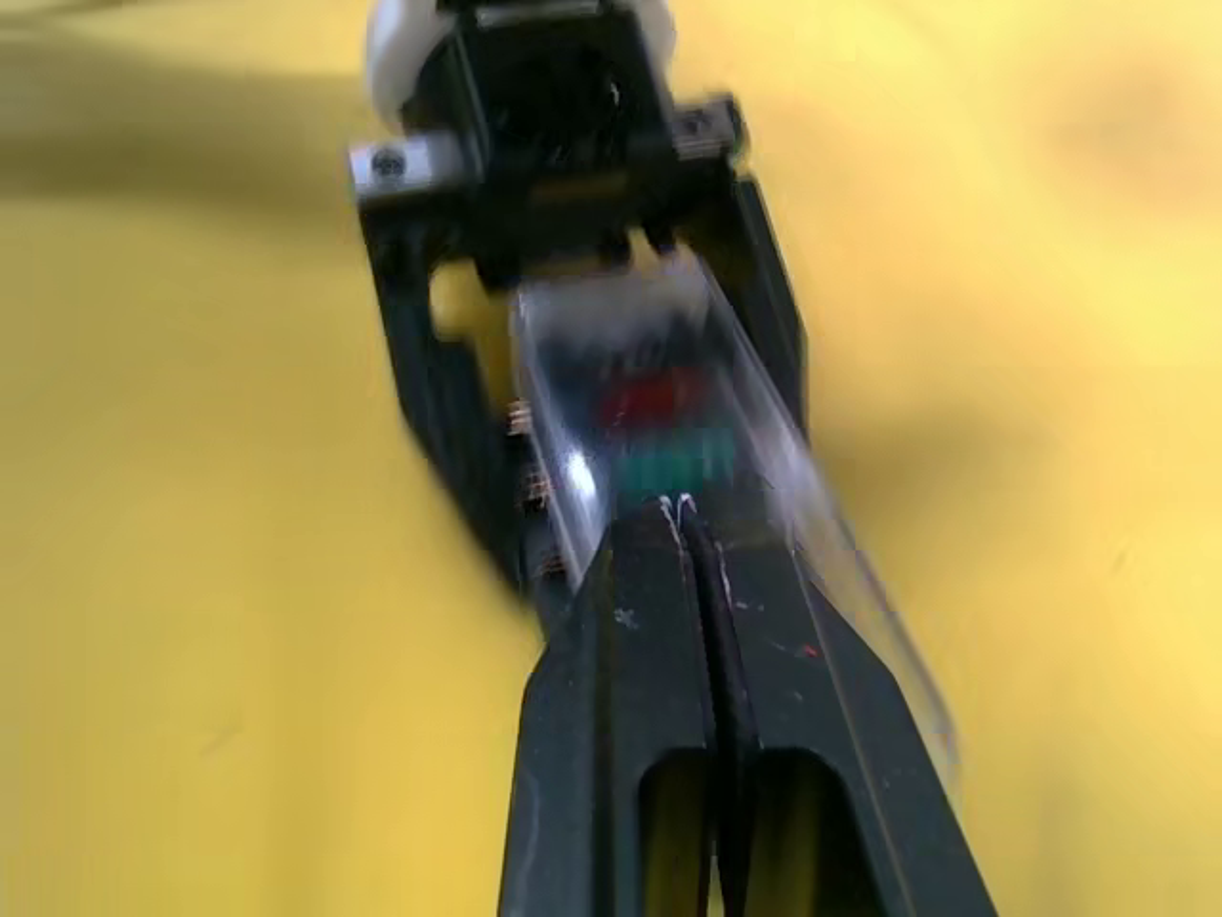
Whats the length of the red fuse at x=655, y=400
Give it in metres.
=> Somewhere around 0.019 m.
